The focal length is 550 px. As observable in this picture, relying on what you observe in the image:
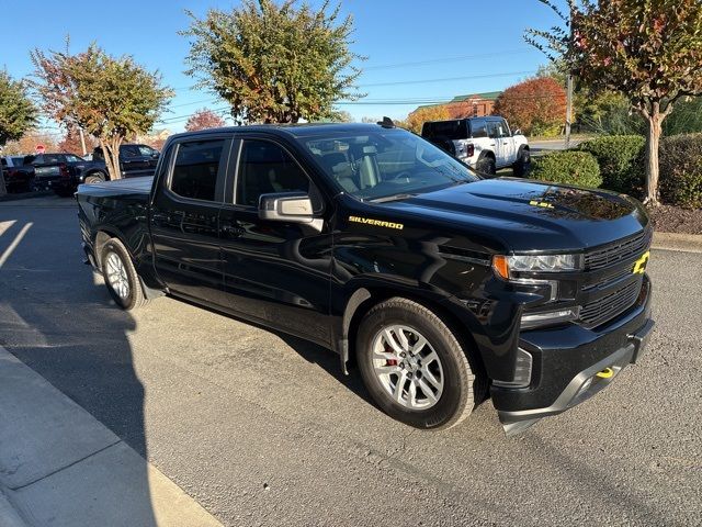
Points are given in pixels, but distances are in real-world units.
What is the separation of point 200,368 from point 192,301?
82cm

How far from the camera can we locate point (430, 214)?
3.08 metres

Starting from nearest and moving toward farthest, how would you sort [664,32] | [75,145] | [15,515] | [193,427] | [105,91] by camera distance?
1. [15,515]
2. [193,427]
3. [664,32]
4. [105,91]
5. [75,145]

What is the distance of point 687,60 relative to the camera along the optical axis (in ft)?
23.9

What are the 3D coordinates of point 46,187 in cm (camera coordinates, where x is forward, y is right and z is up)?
(2302, -1264, 317)

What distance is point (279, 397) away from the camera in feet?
12.4

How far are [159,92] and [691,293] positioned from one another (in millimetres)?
16442

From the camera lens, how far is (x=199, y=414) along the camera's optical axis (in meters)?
3.63

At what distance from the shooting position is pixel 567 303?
278 cm

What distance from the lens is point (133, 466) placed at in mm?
3076

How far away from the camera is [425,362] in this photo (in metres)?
3.14

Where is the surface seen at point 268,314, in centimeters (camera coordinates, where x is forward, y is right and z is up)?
(405, -60, -37)

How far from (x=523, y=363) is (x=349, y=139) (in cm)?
213

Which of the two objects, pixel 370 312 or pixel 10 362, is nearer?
pixel 370 312

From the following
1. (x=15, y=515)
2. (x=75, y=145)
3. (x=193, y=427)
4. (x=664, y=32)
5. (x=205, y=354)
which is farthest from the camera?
(x=75, y=145)

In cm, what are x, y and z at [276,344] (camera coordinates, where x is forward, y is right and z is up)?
(470, -63, -68)

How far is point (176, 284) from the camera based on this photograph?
497 centimetres

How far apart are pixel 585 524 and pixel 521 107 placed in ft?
170

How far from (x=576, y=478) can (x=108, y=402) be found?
302 cm

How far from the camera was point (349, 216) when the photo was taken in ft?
10.9

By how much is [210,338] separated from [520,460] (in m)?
2.95

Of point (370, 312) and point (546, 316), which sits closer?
point (546, 316)

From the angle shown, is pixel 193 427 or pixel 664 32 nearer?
pixel 193 427
